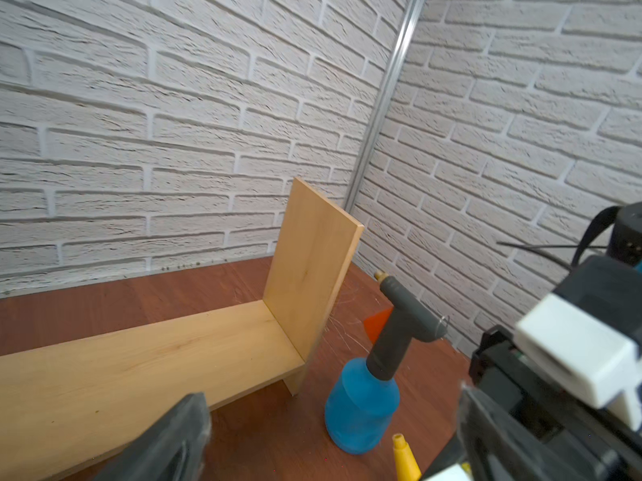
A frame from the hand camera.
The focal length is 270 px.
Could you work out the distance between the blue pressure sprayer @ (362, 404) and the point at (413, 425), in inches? Roughly 7 in
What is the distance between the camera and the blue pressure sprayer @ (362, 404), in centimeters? Roughly 36 cm
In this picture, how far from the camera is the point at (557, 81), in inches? Roughly 21 in
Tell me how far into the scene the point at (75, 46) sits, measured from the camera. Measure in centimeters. Roughly 40 cm
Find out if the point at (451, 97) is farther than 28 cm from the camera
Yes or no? Yes
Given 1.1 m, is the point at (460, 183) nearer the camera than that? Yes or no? Yes
